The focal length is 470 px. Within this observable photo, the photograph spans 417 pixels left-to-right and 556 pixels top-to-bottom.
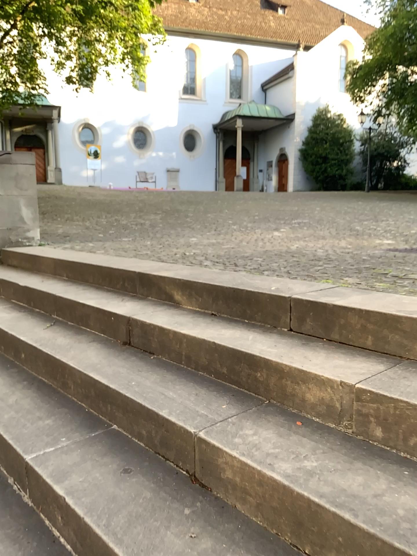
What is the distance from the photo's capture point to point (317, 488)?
1090mm

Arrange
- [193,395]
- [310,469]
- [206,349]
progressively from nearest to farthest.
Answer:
[310,469] < [193,395] < [206,349]

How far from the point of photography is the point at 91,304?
255 centimetres

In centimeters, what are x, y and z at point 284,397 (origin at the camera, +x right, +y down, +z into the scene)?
(25, 41, 153)

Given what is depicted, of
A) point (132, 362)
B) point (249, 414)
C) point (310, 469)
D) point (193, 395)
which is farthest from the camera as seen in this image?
point (132, 362)

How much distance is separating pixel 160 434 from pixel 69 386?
0.68 m

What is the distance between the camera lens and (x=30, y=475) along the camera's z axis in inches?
59.6

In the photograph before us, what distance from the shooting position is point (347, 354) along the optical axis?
5.36 feet

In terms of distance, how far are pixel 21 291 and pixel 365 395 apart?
9.09ft

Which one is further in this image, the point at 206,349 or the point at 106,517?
the point at 206,349

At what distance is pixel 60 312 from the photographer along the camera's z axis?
286 centimetres

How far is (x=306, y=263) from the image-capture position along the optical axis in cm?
377

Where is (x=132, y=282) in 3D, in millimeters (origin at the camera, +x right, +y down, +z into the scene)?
(-463, 64, 2867)

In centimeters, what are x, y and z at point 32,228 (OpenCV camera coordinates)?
(-175, -44, 465)

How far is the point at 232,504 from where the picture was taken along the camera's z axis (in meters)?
1.25

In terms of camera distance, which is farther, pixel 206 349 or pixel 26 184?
pixel 26 184

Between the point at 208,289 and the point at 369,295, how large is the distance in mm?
784

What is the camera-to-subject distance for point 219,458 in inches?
51.1

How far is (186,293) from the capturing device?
2.43 meters

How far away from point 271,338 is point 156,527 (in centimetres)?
84

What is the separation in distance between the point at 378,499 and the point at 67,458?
0.95m

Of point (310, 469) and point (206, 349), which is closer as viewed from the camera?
point (310, 469)

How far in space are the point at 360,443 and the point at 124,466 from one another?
2.35 feet
